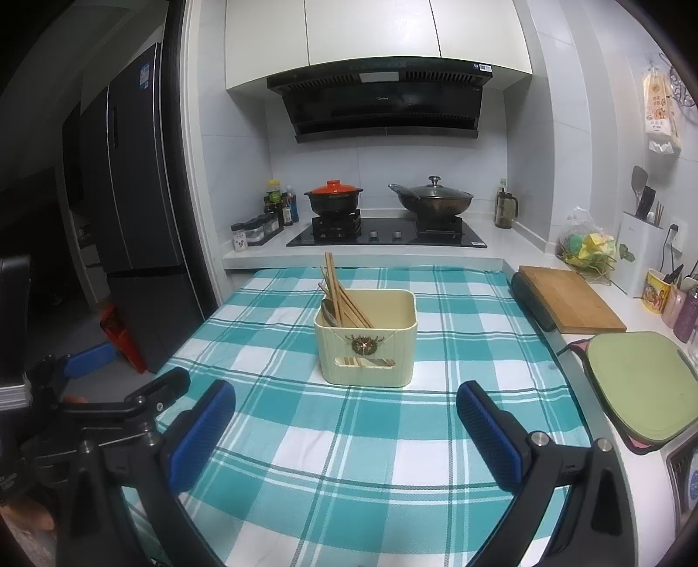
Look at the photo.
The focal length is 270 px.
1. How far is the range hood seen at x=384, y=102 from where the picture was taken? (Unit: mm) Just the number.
917
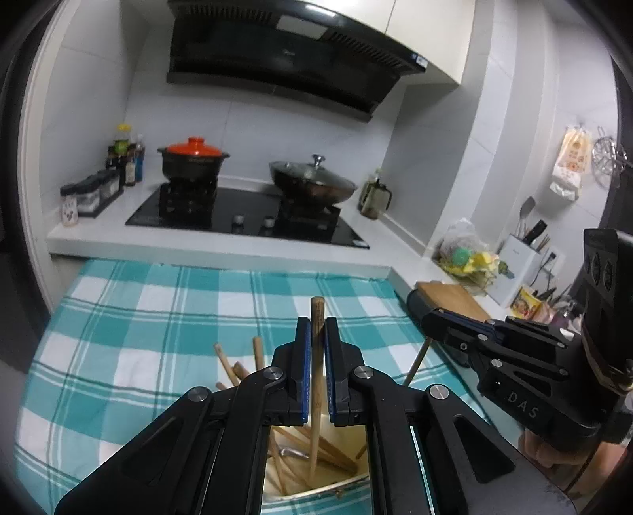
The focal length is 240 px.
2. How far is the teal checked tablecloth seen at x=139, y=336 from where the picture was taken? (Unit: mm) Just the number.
332
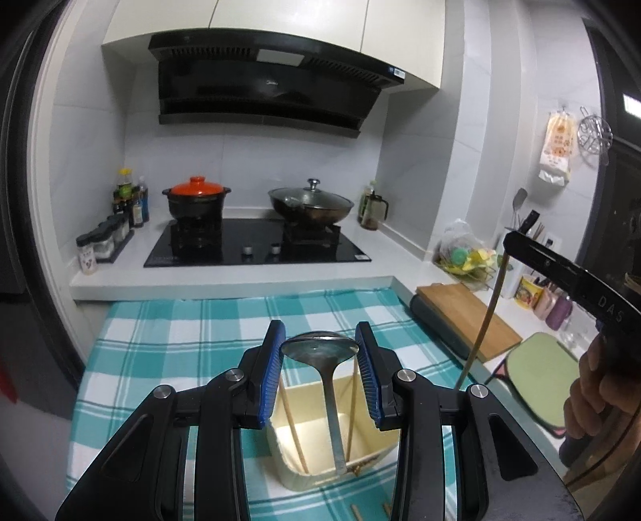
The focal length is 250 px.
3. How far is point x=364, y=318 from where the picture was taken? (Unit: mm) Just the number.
658
